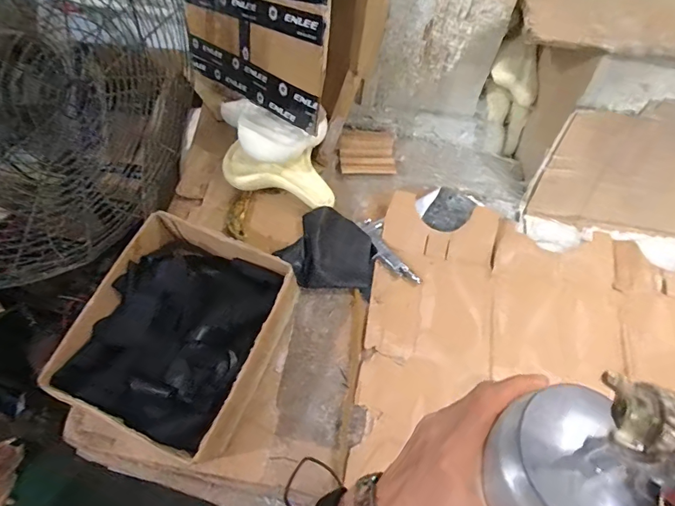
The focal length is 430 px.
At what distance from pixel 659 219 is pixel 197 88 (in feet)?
3.62

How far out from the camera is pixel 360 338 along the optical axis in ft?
2.61

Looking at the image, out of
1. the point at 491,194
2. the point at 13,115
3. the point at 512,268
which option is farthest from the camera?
the point at 491,194

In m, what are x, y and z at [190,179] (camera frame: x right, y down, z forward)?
(-0.316, -0.158, 0.916)

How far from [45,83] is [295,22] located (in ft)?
1.36

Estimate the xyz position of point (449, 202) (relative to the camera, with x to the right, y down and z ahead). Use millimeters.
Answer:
(249, -113, 953)

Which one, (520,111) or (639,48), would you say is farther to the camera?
(520,111)

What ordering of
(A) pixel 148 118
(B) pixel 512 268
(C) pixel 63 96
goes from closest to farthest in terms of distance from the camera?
(C) pixel 63 96 → (B) pixel 512 268 → (A) pixel 148 118

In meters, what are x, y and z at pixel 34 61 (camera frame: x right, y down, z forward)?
(-0.447, -0.282, 0.630)

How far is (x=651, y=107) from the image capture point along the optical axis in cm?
81.6

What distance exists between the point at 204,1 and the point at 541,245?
2.998 ft

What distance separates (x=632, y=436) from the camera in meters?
0.18

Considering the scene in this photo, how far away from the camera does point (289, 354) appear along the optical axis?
78.3 centimetres

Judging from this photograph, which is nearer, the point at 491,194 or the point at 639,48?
the point at 639,48

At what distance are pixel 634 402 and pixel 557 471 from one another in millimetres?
81

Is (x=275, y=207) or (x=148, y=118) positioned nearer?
(x=275, y=207)

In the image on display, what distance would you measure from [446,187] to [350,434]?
0.56 metres

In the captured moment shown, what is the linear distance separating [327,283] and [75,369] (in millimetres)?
441

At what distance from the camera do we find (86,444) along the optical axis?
0.74 meters

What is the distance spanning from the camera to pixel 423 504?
294 millimetres

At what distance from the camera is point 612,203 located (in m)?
0.94

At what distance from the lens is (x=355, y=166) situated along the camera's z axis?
97.3 centimetres

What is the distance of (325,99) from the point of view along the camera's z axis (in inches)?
33.80
